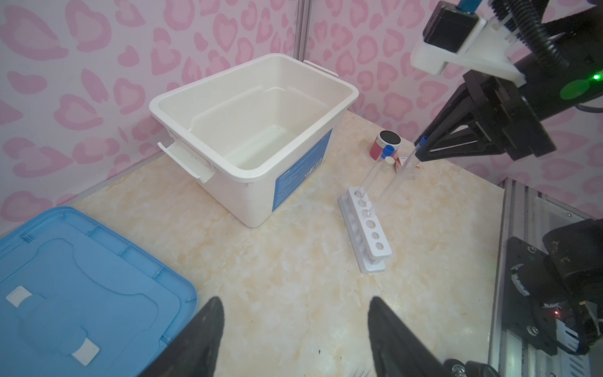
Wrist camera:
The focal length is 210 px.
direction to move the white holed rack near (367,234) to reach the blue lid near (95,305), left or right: left
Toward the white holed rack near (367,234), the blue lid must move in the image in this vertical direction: up.
